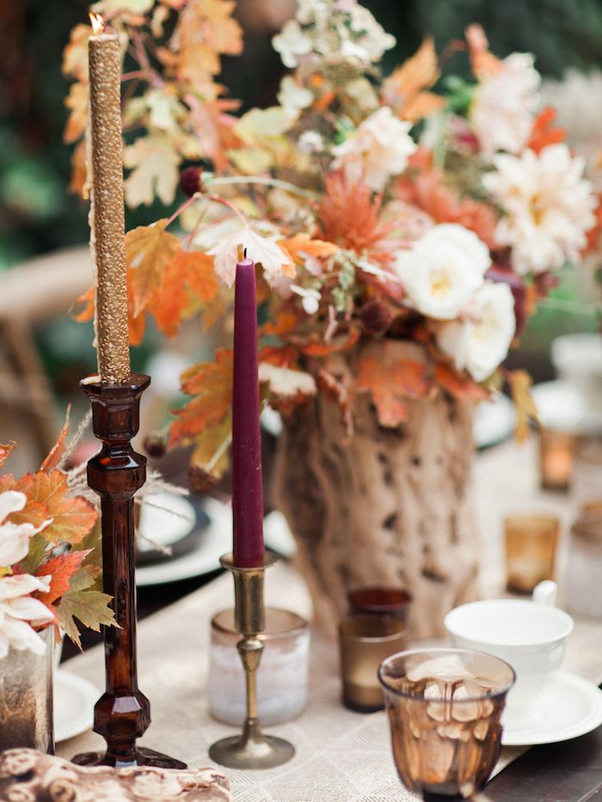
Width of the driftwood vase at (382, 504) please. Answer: approximately 0.5 ft
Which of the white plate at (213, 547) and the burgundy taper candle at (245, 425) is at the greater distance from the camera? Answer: the white plate
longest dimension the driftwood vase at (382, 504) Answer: approximately 0.8 ft
